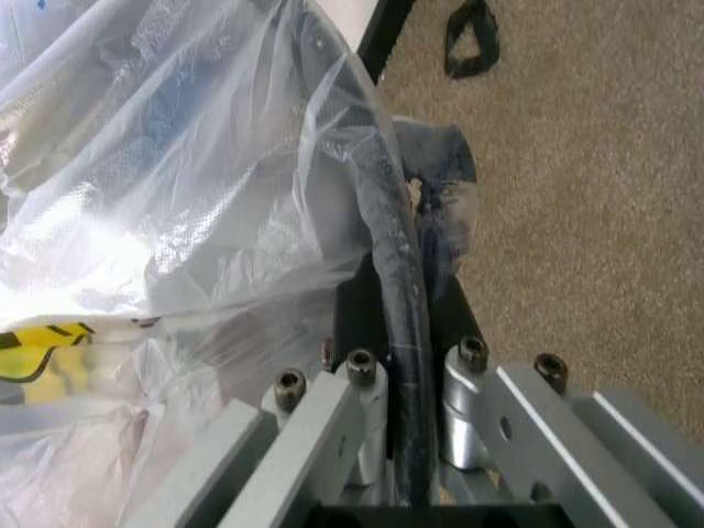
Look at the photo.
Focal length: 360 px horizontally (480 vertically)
<question>How far away from the viewer does pixel (228,285) sit? No need to be exact. Write numbers in words.</question>
<answer>thirteen centimetres</answer>
<question>Estimate depth: pixel (655,31). No need to be exact. Write numbers in words.</question>
<answer>twenty-nine centimetres</answer>
<question>Out of pixel (282,399) and pixel (150,284), which is closer in?</question>
<answer>pixel (282,399)</answer>
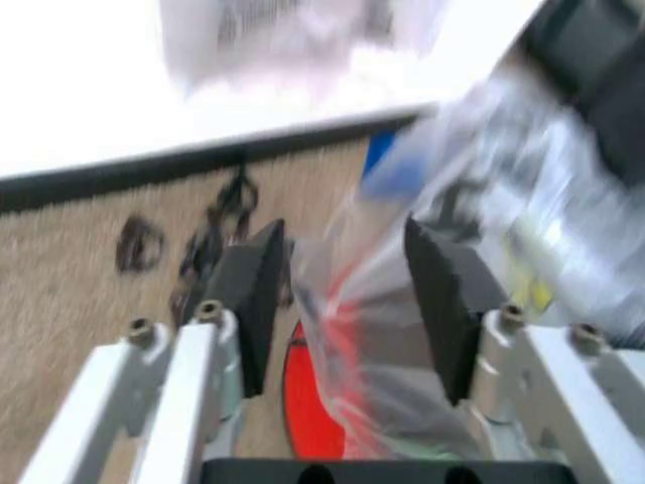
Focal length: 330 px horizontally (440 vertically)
<question>How far away from the viewer does pixel (30,450) sit? No need to be exact. Write numbers in words.</question>
<answer>thirty-four centimetres</answer>
<question>Estimate depth: pixel (30,185). No need to be exact. Write numbers in words.</question>
<answer>thirty-nine centimetres</answer>
<question>Out of pixel (495,307) and pixel (179,414), which is closer in?</question>
<answer>pixel (179,414)</answer>
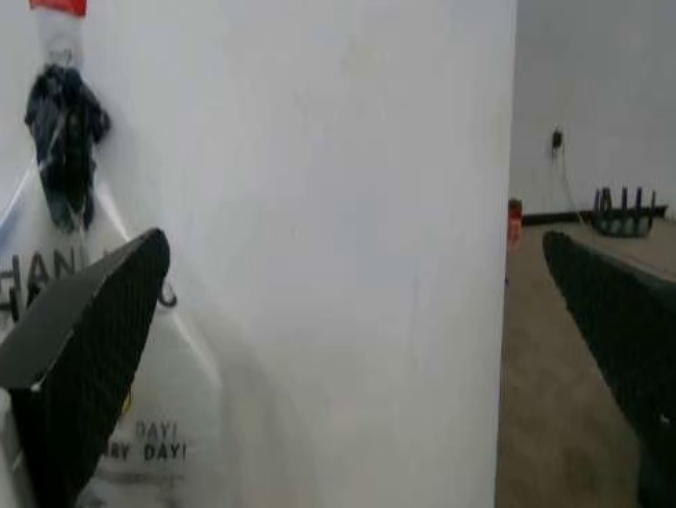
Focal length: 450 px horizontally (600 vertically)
<question>How far away from the viewer does pixel (589,84) sit? No need to be exact. Write numbers in words.</question>
<answer>two hundred sixty-seven centimetres</answer>
<question>Estimate depth: pixel (466,468). No need to be exact. Write numbers in words.</question>
<answer>sixty-two centimetres</answer>
<question>Out of pixel (254,450) and pixel (28,134), which is closer in?</question>
<answer>pixel (28,134)</answer>
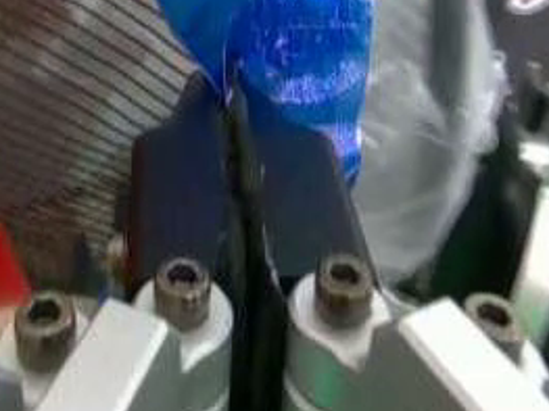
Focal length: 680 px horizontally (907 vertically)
<question>How far away from the viewer does pixel (234,97) sit? No need to be exact. Write numbers in words.</question>
<answer>fourteen centimetres</answer>
<question>Estimate depth: pixel (416,57). No need to be exact. Write numbers in words.</question>
<answer>fifteen centimetres</answer>
<question>Out of pixel (474,230) and pixel (188,299), which is closer in?</question>
<answer>pixel (188,299)</answer>
